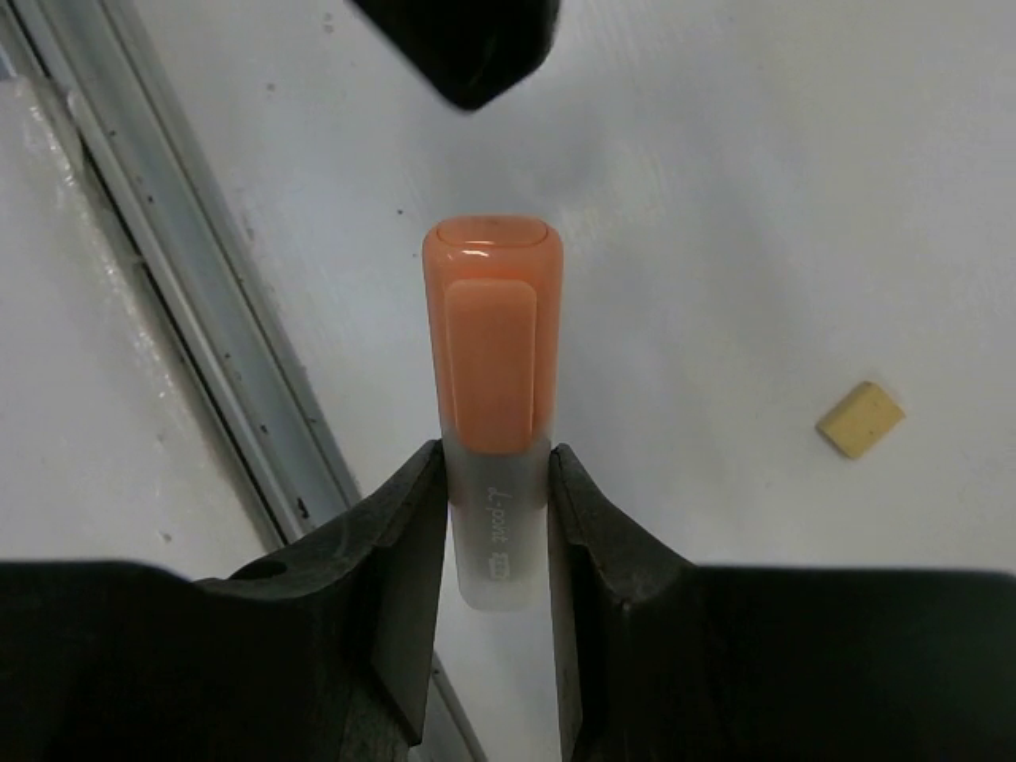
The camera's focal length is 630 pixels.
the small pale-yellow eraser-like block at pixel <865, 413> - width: 0.034 meters
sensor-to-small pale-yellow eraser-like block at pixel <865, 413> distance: 0.292 meters
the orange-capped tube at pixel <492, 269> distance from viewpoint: 0.097 meters
